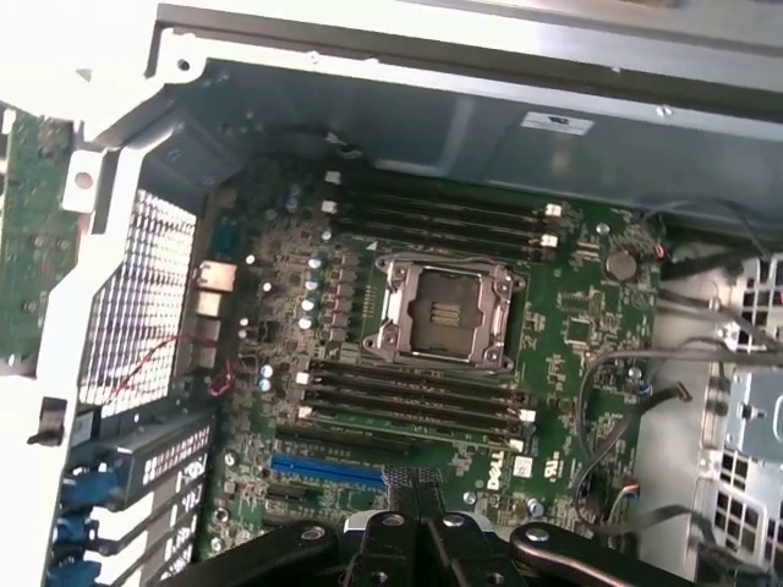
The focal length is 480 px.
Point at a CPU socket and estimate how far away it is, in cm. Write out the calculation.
Location: (447, 305)
Opposite edges: (385, 306), (507, 317)
Size in pixels = √((507 - 385)² + (317 - 306)²) = 122 px
True size ≈ 8.3 cm
Depth = focal length × true size / size in pixels = 480 × 8.3 / 122 = 32.7 cm
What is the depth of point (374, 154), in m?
0.32
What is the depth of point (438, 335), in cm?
32.9
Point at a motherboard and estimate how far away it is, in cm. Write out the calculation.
Location: (420, 321)
Opposite edges: (225, 357), (579, 384)
Size in pixels = √((579 - 225)² + (384 - 357)²) = 355 px
True size ≈ 24.4 cm
Depth = focal length × true size / size in pixels = 480 × 24.4 / 355 = 33.0 cm
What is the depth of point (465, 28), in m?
0.36
